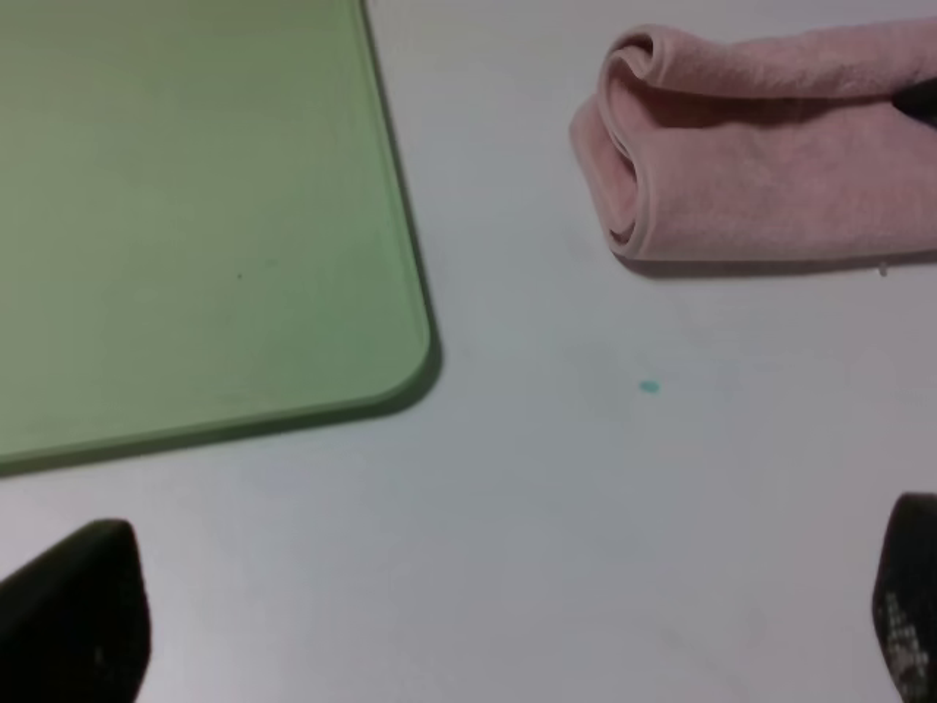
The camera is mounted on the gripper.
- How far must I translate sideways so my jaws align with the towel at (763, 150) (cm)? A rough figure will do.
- 12 cm right
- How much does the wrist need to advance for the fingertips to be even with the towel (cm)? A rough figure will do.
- Approx. 29 cm
